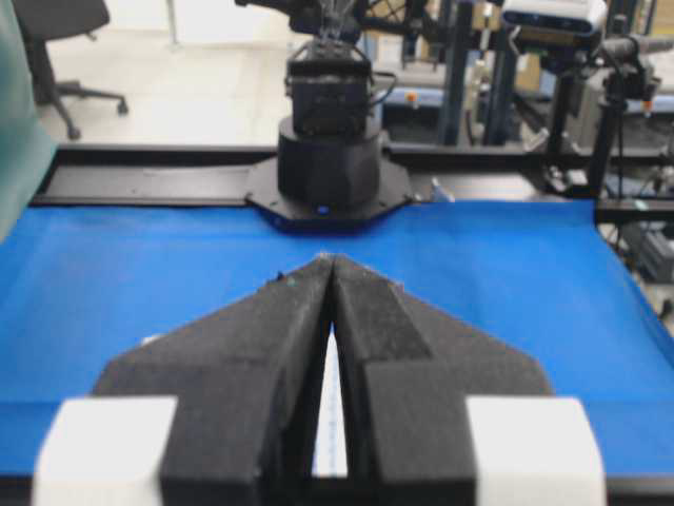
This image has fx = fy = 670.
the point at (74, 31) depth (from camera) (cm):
320.6
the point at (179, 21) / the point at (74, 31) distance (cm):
216.8
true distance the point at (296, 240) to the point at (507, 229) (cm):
25.0
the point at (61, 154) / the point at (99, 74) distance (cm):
403.8
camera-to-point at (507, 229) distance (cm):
78.9
